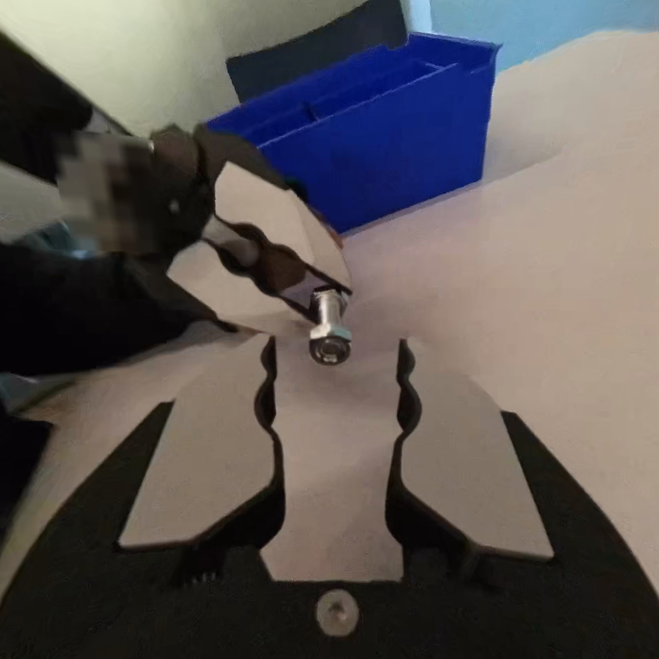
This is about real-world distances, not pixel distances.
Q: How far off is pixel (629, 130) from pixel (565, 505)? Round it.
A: 42 cm
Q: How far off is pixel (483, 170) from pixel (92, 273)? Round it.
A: 38 cm
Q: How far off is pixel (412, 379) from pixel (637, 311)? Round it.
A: 19 cm
